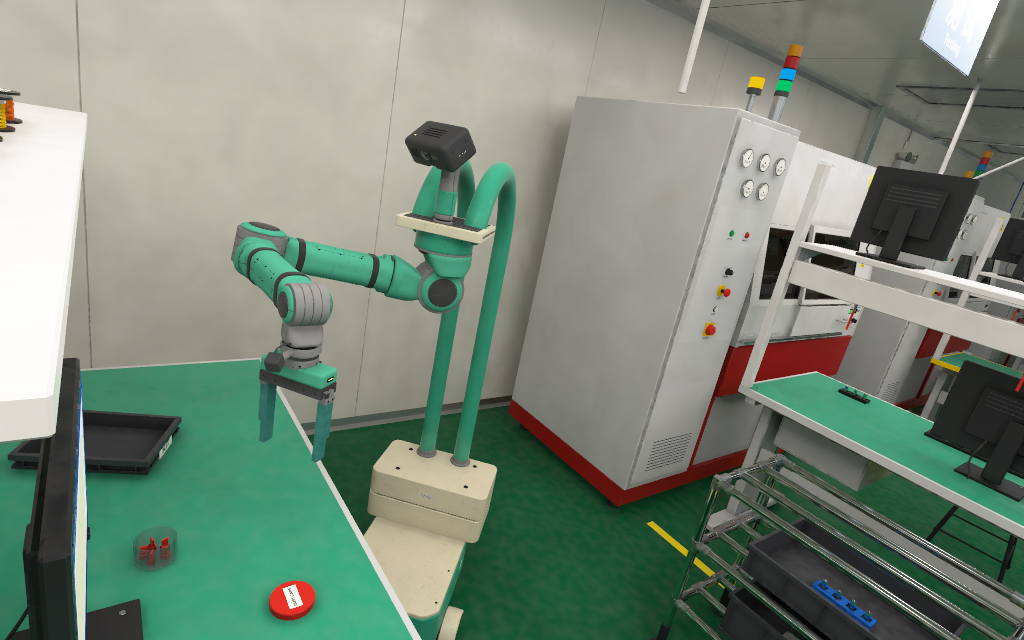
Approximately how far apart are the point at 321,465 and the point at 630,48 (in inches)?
115.73

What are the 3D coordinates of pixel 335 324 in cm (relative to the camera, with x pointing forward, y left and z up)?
(278.8, 89.5, -2.3)

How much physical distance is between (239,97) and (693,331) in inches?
84.80

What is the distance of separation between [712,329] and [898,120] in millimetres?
4521

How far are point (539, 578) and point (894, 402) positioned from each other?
3.923 metres

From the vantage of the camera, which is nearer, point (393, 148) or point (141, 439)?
point (141, 439)

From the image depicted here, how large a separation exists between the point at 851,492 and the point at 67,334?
420.2 cm

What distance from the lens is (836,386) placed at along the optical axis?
110.64 inches

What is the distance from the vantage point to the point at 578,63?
3.058 m

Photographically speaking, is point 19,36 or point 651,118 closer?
point 19,36

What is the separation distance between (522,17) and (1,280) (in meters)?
2.896

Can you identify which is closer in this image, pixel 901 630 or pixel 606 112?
pixel 901 630

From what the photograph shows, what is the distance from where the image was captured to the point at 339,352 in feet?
9.371

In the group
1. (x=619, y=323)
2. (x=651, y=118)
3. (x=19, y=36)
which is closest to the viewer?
(x=19, y=36)

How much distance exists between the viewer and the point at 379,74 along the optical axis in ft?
8.123

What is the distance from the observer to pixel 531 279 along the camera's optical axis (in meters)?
3.429

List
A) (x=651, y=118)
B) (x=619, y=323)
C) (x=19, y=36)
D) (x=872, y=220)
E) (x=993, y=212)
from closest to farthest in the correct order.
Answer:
(x=19, y=36) → (x=872, y=220) → (x=651, y=118) → (x=619, y=323) → (x=993, y=212)

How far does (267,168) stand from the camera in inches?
92.62

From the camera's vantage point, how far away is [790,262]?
2349 millimetres

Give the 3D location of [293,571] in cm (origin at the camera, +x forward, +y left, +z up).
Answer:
(104.7, 41.6, -47.9)

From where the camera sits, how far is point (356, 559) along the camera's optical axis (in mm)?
1105

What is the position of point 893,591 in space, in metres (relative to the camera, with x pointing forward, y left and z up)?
(1.733, -1.203, -0.856)

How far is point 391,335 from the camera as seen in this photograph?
2.998 metres
